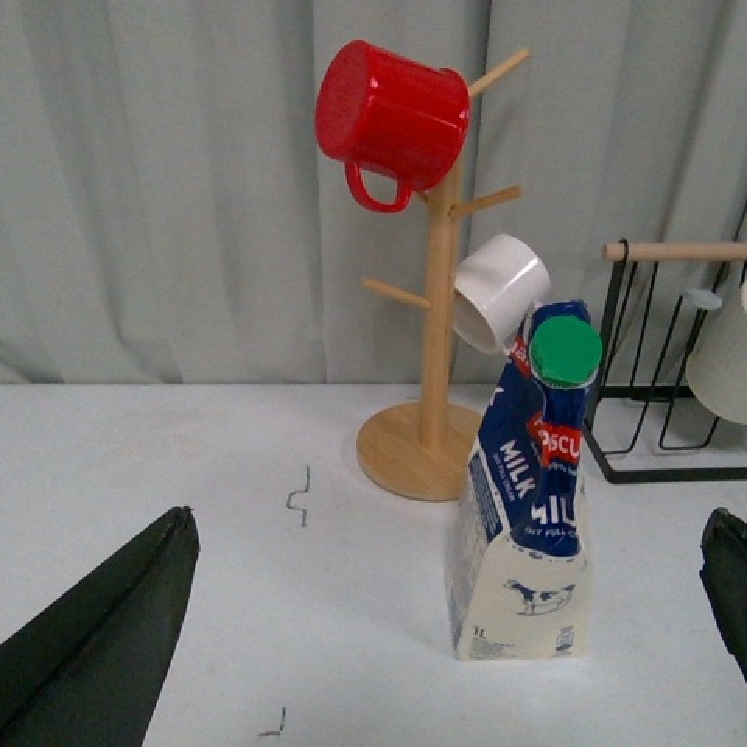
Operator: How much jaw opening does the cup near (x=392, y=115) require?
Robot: 90 mm.
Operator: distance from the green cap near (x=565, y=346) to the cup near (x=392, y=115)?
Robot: 169 mm.
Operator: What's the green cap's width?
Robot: 30 mm.
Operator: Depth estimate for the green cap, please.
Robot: 266 mm.
